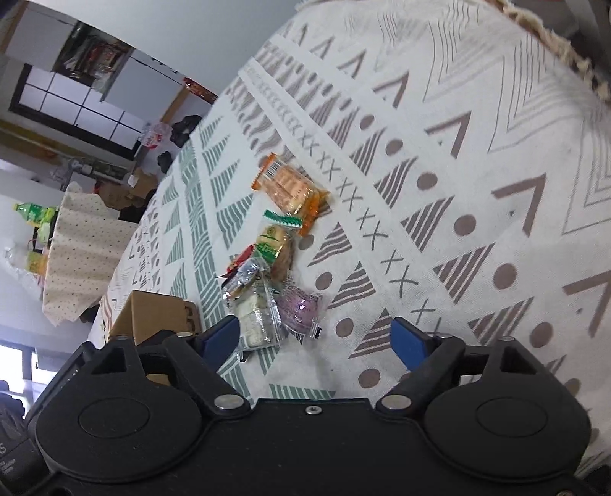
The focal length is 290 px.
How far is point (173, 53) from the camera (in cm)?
103.5
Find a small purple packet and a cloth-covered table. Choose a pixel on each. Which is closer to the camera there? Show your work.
Small purple packet: pixel (300, 307), depth ≈ 22.9 cm
Cloth-covered table: pixel (80, 251), depth ≈ 77.1 cm
Comparison: 22.9 < 77.1
Closer to the camera: small purple packet
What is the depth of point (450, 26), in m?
0.175
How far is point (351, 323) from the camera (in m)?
0.216
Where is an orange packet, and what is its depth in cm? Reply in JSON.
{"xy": [290, 188], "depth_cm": 27.5}
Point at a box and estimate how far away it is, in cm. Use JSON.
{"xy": [152, 316], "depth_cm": 29.4}
